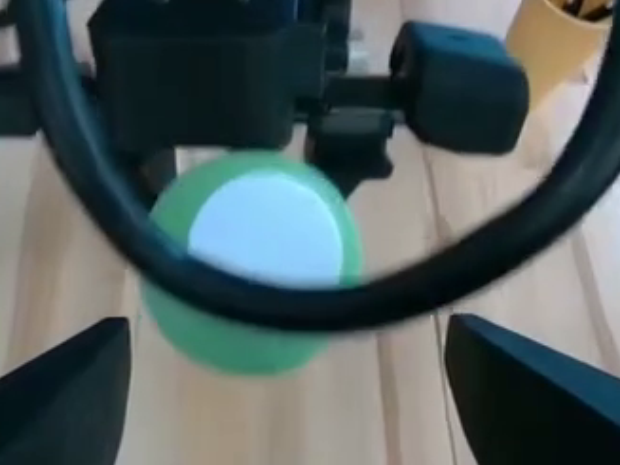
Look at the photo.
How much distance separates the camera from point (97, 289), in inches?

16.4in

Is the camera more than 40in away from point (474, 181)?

no

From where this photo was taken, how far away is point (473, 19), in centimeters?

60.0cm

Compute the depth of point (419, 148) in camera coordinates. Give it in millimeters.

520mm

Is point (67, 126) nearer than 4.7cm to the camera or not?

no

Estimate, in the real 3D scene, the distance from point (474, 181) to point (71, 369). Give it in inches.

18.5in

